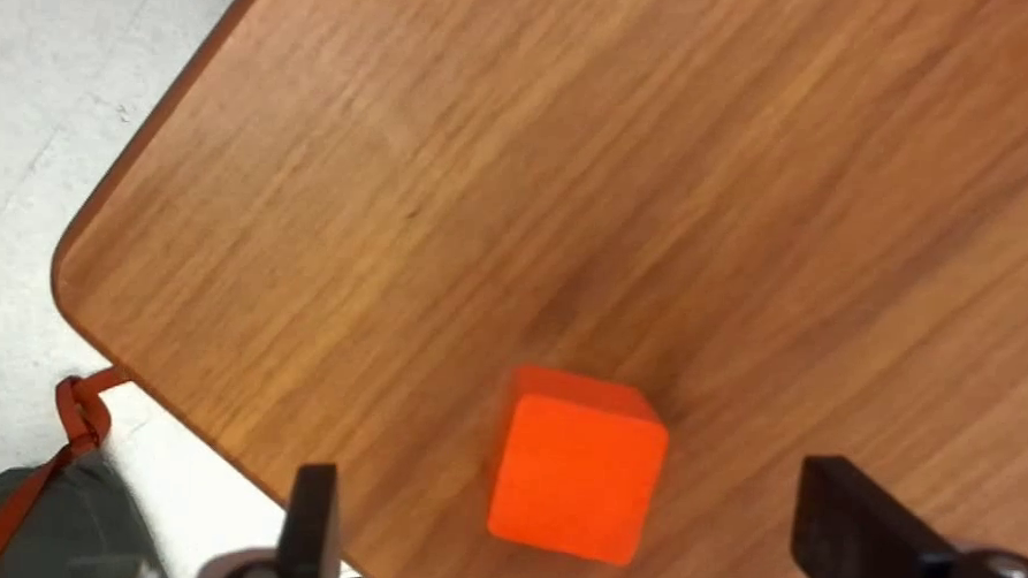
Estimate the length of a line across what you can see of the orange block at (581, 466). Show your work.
Physical span ≈ 2.9 cm
Edge pixels: (502, 449), (655, 482)
Span in pixels = √((655 − 502)² + (482 − 449)²) = 157 px
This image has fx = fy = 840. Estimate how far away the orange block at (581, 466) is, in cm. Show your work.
Distance = focal length × physical span / span in pixels = 840 × 2.9 / 157 = 15.5 cm
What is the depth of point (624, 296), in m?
0.181
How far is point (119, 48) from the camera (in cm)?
87.9
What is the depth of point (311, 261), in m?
0.184
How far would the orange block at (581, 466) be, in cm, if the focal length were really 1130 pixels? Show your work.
Distance = focal length × physical span / span in pixels = 1130 × 2.9 / 157 = 20.9 cm
